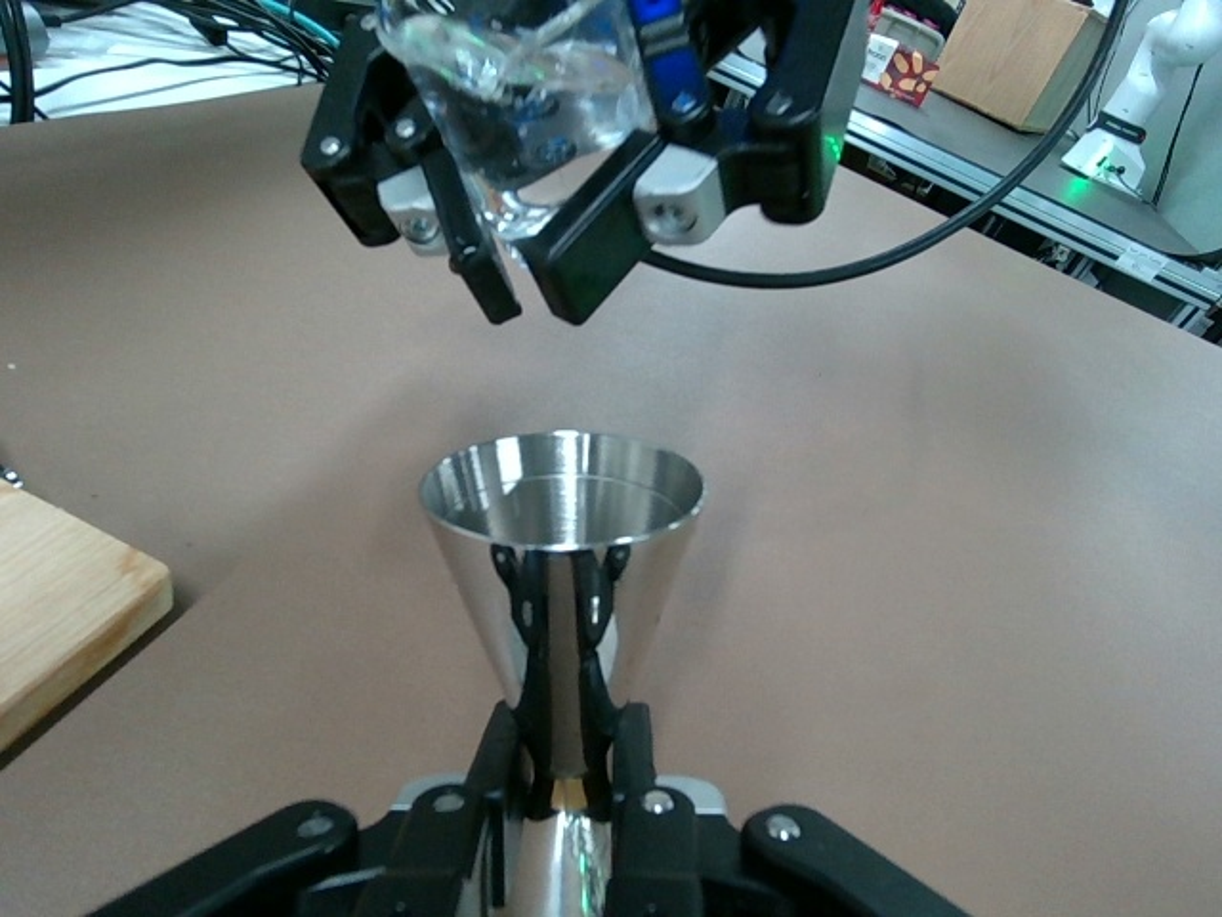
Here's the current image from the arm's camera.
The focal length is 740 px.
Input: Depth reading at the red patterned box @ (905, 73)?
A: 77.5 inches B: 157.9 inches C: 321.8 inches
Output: A
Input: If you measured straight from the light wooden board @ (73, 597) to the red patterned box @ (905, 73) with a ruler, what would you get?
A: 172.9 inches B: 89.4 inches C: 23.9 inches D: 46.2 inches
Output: B
